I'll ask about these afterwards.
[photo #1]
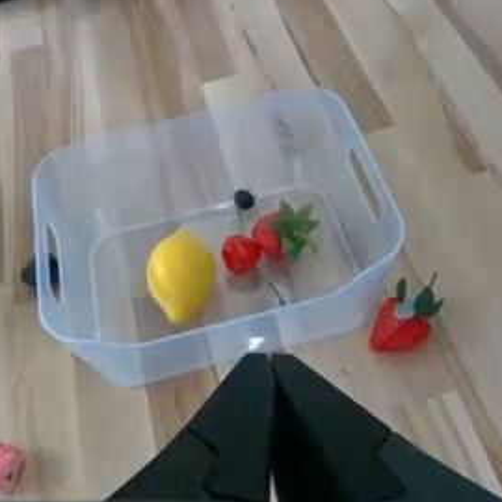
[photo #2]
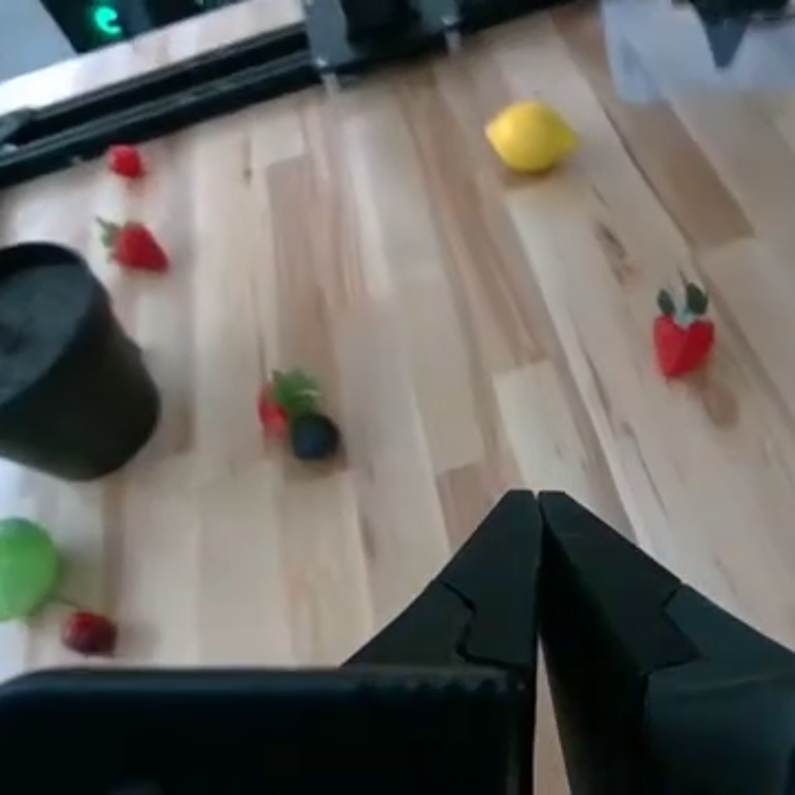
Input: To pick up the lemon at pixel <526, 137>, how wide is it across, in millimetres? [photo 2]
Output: About 47 mm
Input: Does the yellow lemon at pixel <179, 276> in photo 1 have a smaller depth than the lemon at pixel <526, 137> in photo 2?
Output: Yes
